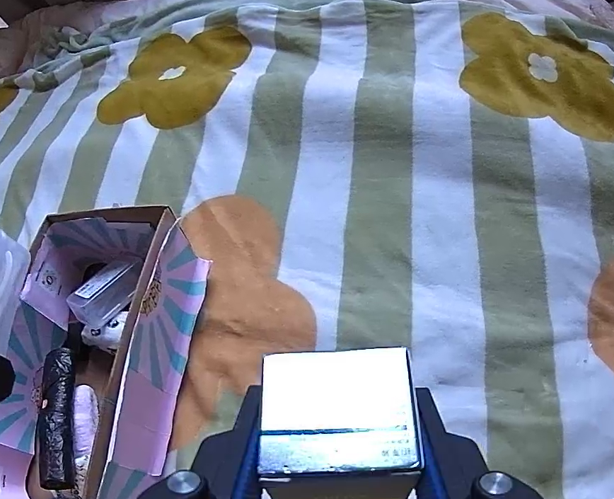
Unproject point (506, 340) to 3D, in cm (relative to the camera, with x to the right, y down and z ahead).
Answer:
(18.8, 8.4, 37.1)

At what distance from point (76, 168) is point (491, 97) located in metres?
0.581

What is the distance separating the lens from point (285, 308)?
429mm

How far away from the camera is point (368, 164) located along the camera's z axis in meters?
0.502

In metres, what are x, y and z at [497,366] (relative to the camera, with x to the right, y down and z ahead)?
(0.177, 0.107, 0.362)

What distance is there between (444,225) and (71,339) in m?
0.428

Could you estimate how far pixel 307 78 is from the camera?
0.557 metres

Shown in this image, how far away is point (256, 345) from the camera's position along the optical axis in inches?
16.34

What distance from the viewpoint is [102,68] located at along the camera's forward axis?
73.8 cm

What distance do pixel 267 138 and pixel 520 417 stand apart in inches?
17.09

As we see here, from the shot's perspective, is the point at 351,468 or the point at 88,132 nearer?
the point at 351,468

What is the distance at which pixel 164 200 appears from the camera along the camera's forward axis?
0.525 meters

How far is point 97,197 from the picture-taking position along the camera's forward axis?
543 mm

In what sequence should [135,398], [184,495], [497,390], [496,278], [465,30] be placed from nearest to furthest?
[184,495]
[135,398]
[497,390]
[496,278]
[465,30]

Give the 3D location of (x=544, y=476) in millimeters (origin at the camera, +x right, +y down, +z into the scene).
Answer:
(206, 195, 297)

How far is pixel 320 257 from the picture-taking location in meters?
0.458

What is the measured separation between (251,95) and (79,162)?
10.75 inches

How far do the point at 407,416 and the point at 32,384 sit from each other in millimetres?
450

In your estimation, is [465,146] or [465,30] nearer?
[465,146]

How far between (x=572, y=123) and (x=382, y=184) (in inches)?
10.30

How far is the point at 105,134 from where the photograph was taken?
590 mm

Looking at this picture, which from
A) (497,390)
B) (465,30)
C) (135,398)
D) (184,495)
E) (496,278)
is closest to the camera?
(184,495)

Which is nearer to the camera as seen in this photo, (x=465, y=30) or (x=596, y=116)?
(x=596, y=116)
